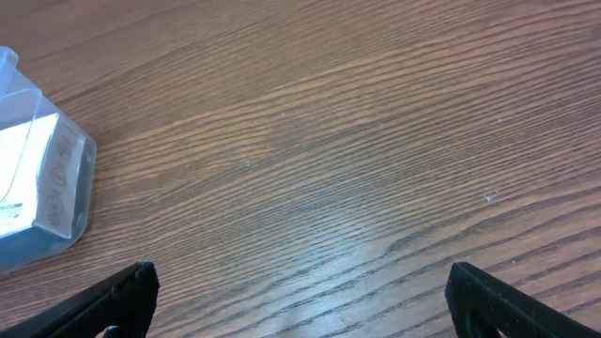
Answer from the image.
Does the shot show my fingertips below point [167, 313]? No.
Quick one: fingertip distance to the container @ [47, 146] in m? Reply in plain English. It's 0.240 metres.
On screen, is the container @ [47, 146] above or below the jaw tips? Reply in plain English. In the picture, the container @ [47, 146] is above the jaw tips.
